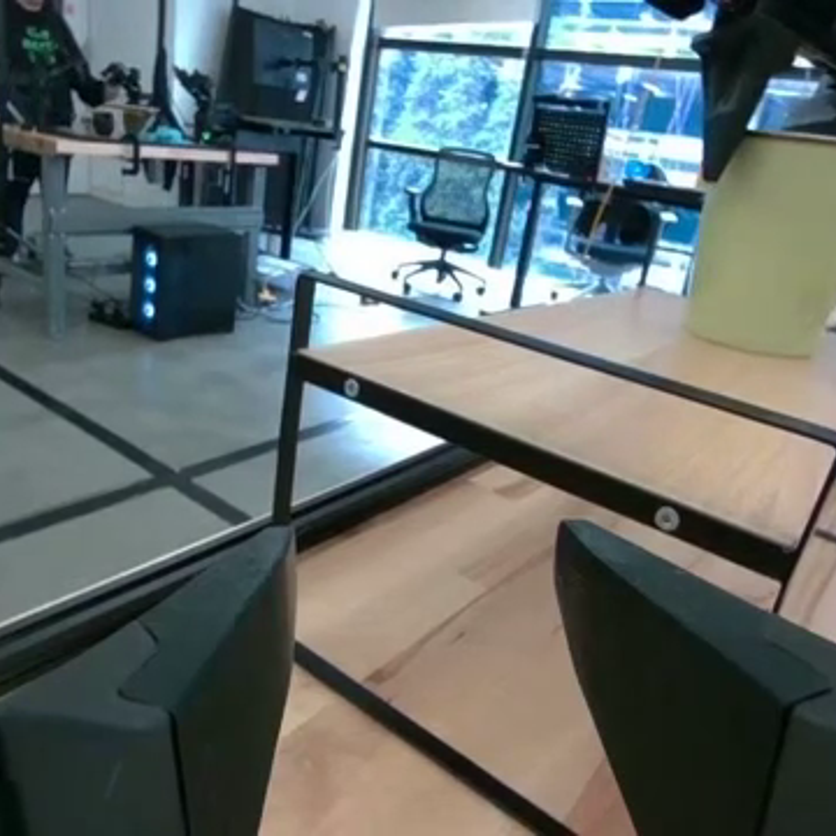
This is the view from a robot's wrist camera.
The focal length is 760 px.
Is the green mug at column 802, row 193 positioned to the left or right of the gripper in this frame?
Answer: right
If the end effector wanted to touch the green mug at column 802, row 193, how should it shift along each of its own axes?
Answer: Right: 9.5 in; up: 1.4 in; forward: 13.5 in.
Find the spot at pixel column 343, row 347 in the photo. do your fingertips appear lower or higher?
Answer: Lower.
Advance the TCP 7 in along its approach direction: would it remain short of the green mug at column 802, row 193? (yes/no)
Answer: Yes.
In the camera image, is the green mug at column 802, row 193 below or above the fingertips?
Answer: Above.
